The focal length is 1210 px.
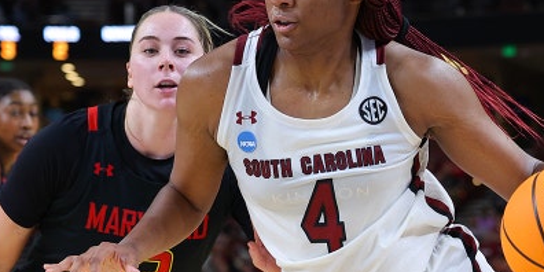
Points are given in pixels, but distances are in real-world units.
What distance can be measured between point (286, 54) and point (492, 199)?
1668 cm

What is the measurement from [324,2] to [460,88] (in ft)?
1.38

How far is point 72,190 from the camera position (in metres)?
3.91

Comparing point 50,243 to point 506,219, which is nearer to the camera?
point 506,219

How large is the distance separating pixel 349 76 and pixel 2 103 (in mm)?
2847

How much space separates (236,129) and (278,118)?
5.4 inches

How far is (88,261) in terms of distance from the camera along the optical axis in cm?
329

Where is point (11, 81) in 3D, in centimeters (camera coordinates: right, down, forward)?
(-127, -27, 597)

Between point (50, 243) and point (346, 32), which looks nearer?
point (346, 32)

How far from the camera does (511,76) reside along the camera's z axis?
22.7 m

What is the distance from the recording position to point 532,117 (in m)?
3.45

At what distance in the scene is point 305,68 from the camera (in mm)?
3273

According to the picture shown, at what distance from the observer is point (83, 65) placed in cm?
2206

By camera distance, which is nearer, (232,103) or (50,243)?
(232,103)

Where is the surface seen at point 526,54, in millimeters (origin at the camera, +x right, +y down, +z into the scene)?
(4478, -1436, 21190)

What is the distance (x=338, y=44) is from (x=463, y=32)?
52.5ft

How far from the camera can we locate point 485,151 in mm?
3199

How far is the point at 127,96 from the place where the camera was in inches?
174

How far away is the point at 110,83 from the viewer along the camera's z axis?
25.3 m

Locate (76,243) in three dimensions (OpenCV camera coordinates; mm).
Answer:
(-635, 350, 3966)

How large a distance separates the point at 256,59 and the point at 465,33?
15993mm
